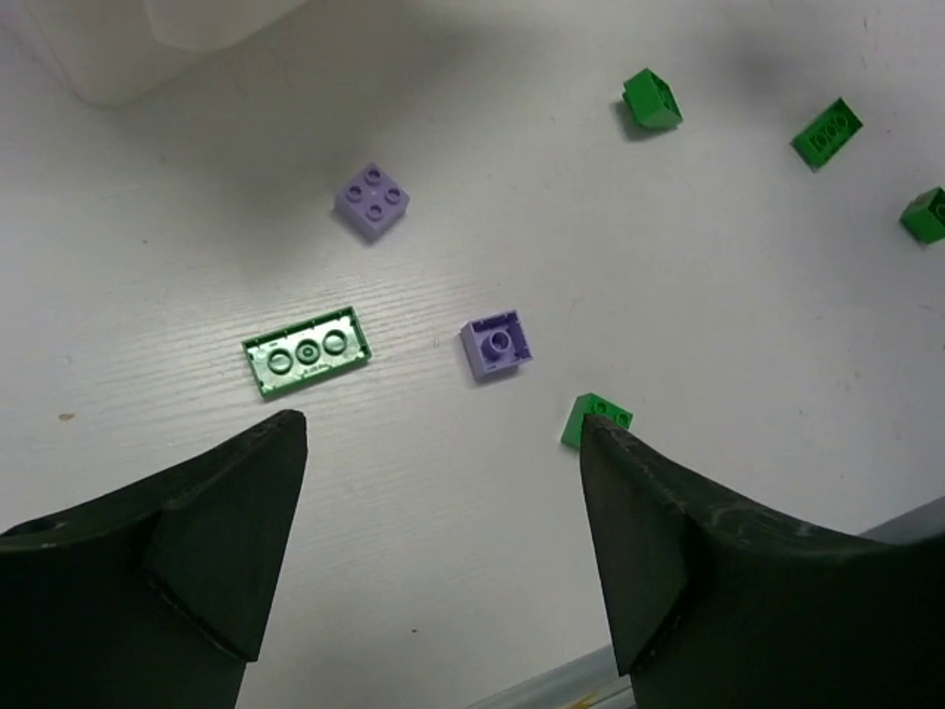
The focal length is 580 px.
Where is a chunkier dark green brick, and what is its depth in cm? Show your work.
Position in the image: (923, 217)
Opposite edges: (922, 195), (922, 242)
Size in pixels = 242 - 195 = 47 px
Actual size ~ 3.9 cm
Depth = focal length * actual size / size in pixels = 580 * 3.9 / 47 = 48.1 cm
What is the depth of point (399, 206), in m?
0.345
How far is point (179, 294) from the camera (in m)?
0.319
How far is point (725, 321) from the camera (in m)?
0.415
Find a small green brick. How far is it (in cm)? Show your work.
Position in the image: (647, 96)
Opposite edges: (637, 74), (664, 128)
Size in pixels = sqrt((664 - 637)**2 + (128 - 74)**2) = 60 px
Actual size ~ 4.4 cm
Depth = focal length * actual size / size in pixels = 580 * 4.4 / 60 = 42.5 cm
